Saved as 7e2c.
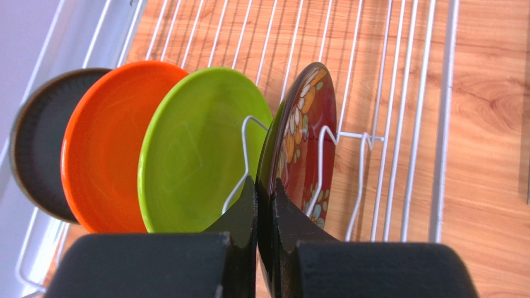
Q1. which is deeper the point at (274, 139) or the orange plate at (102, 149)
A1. The orange plate at (102, 149).

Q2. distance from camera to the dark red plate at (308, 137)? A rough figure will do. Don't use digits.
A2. One hundred seventy-eight millimetres.

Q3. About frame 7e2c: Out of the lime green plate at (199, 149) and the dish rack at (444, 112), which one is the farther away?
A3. The dish rack.

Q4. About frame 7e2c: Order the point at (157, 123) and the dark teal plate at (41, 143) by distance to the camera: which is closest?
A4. The point at (157, 123).

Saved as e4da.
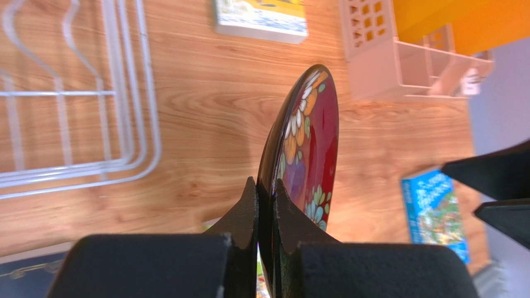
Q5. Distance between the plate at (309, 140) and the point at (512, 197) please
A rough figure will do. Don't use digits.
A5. Two hundred fifty-five millimetres.

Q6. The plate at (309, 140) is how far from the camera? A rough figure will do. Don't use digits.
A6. One hundred eighty-five millimetres.

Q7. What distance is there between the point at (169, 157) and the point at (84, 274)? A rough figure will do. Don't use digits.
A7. Two hundred sixty-nine millimetres.

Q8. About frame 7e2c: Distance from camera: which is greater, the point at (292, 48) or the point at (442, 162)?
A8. The point at (292, 48).

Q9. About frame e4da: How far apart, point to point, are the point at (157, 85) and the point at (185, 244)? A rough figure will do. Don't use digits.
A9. Two hundred eighty-eight millimetres.

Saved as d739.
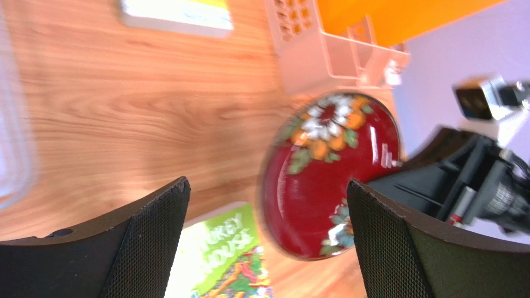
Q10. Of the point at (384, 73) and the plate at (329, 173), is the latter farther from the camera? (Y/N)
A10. N.

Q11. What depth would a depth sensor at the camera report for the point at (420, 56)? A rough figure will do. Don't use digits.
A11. Six hundred sixty-six millimetres.

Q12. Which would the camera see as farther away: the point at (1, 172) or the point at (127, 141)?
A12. The point at (127, 141).

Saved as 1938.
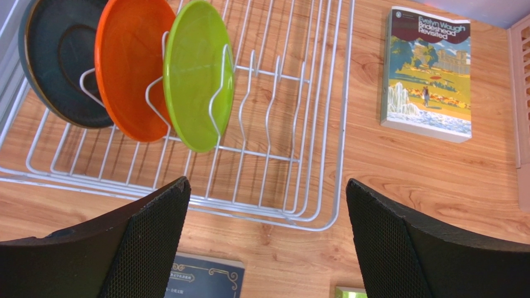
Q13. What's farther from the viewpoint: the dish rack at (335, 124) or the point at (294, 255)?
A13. The dish rack at (335, 124).

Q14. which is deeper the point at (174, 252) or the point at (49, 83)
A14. The point at (49, 83).

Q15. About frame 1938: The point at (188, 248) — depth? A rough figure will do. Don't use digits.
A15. Three hundred eleven millimetres.

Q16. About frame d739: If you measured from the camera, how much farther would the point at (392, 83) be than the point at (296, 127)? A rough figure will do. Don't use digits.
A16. Three hundred sixty-four millimetres.

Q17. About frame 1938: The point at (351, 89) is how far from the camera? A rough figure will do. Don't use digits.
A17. Three hundred ninety-four millimetres.

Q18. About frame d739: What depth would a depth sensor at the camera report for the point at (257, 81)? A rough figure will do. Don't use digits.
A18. Three hundred ninety-five millimetres.

